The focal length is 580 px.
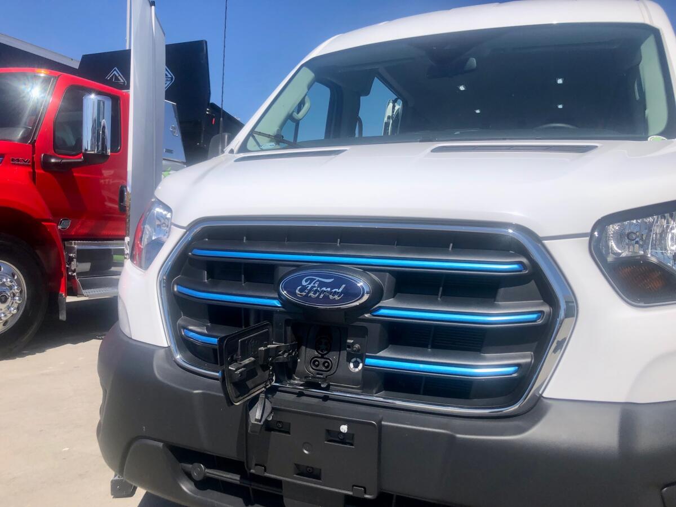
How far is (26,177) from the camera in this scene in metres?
4.91

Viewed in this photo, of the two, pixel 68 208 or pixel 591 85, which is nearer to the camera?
pixel 591 85

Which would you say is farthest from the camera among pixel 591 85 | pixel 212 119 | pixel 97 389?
pixel 212 119

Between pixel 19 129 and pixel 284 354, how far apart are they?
437 centimetres

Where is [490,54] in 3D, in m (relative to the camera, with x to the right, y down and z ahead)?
(0.76, -0.99, 2.91)

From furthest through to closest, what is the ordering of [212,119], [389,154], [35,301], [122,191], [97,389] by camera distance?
[212,119] → [122,191] → [35,301] → [97,389] → [389,154]

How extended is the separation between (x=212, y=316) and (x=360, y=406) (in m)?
0.63

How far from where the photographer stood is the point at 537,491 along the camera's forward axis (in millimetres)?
1474

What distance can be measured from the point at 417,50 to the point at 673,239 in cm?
191

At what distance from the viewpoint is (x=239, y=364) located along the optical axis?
1.71 meters

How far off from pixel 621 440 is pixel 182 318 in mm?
1412

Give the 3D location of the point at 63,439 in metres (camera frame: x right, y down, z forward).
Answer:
(-1.54, 1.04, 3.27)

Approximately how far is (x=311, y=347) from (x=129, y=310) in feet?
2.43

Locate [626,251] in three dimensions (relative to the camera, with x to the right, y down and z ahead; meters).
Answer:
(0.78, -0.01, 1.57)

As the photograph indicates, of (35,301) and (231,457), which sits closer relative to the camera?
(231,457)

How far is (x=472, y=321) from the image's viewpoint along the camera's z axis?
1618 millimetres

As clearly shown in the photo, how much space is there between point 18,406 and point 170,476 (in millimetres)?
2346

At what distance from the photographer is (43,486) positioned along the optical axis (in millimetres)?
2754

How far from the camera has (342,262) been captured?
1.77 metres

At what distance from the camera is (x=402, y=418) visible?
64.1 inches

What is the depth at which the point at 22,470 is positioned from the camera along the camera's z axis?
290 centimetres

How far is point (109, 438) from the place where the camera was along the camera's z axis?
204 cm
